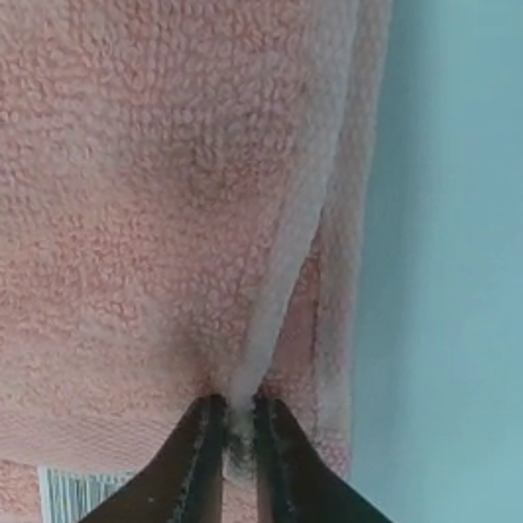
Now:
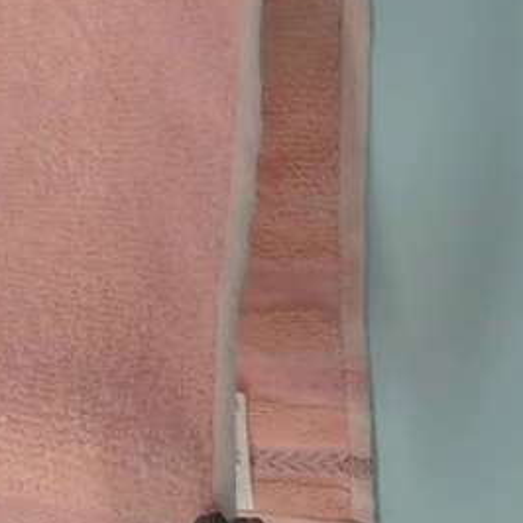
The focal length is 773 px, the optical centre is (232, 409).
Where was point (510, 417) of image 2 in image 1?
out of view
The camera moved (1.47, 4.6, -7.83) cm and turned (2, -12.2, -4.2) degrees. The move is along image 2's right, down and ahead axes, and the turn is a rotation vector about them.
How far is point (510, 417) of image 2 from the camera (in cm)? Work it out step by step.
In image 1: out of view, so can't triangulate
Estimated depth ≈ 23.6 cm
